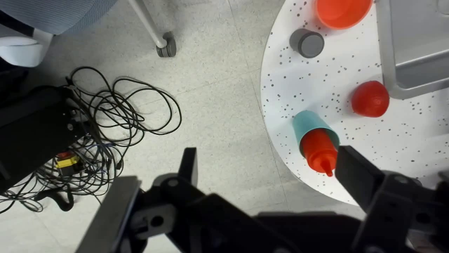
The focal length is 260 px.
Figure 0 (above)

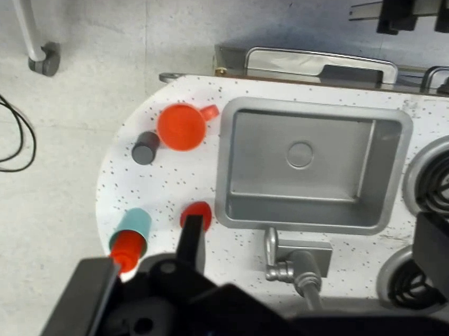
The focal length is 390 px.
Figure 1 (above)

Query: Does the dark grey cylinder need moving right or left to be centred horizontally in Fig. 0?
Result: left
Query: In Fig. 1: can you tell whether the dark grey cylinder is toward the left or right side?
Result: left
